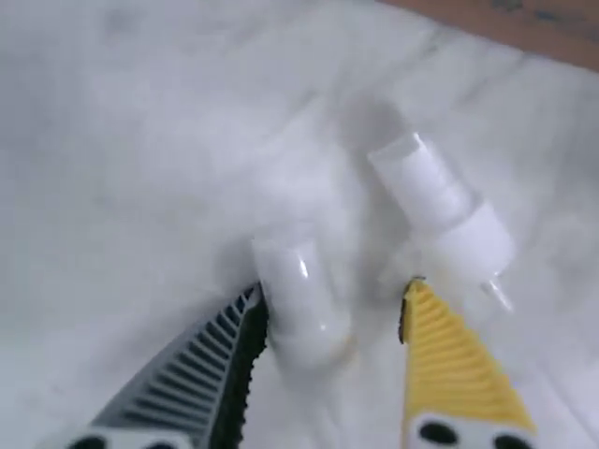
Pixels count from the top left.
**Please tell me the depth of pixel 266,67 as seen from the camera.
A) 0.060 meters
B) 0.086 meters
C) 0.179 meters
D) 0.124 meters**
D

**Please tell me the depth of pixel 73,208 as seen from the camera.
A) 0.550 meters
B) 0.126 meters
C) 0.263 meters**
B

**Please tell me the depth of pixel 35,67 as seen from the camera.
A) 0.252 meters
B) 0.118 meters**
B

**Please tell me the depth of pixel 126,273 as seen from the camera.
A) 0.131 meters
B) 0.281 meters**
A

**Please tell me the depth of pixel 528,185 as seen from the camera.
A) 0.142 meters
B) 0.078 meters
C) 0.259 meters**
A

**Please tell me the depth of pixel 105,67 as seen from the camera.
A) 0.175 meters
B) 0.120 meters
C) 0.254 meters**
B

**How much distance separates the camera from pixel 585,167?
A) 0.280 meters
B) 0.555 meters
C) 0.141 meters
D) 0.071 meters**
C

